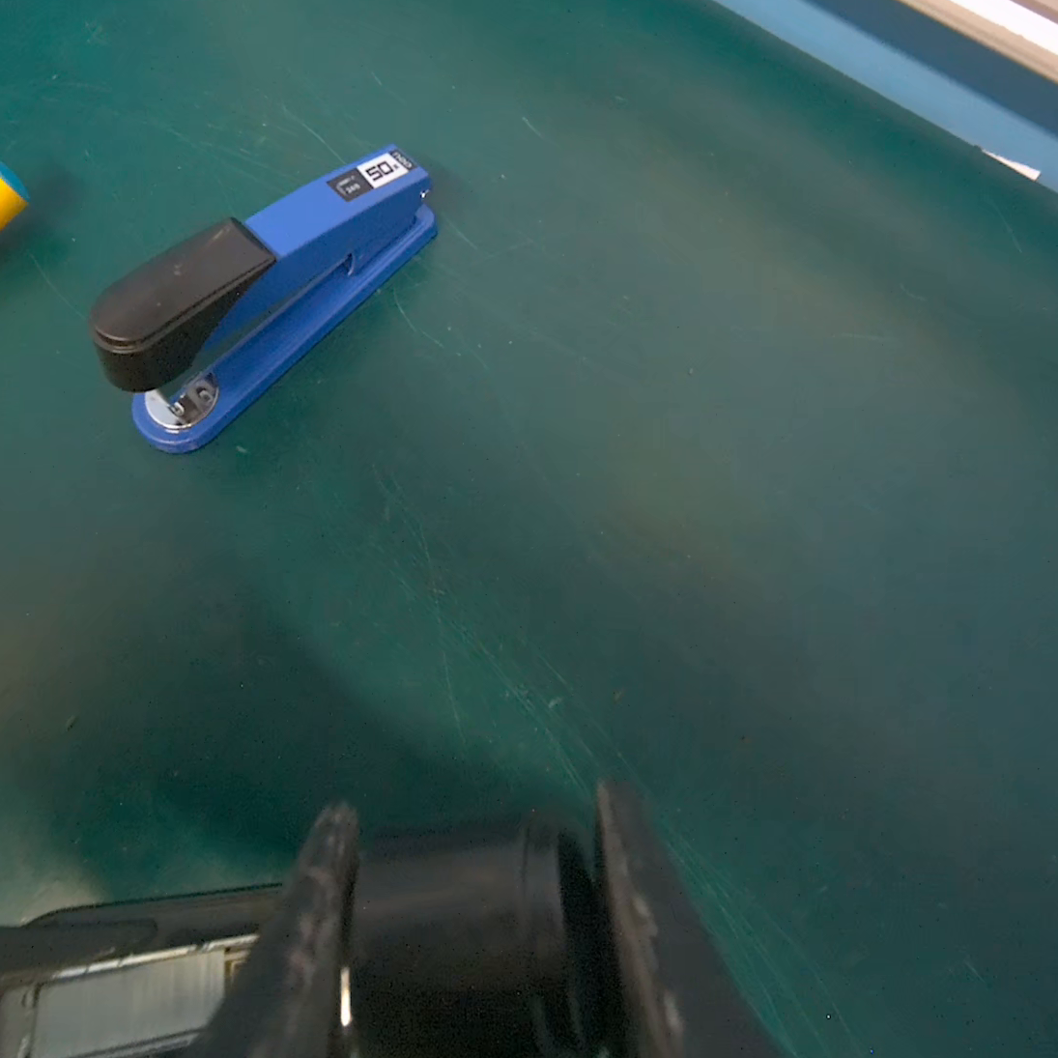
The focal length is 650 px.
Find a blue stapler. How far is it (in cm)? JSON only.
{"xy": [204, 324], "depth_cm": 22.1}
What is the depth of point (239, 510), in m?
0.25
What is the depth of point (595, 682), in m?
0.23
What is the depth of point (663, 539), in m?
0.25
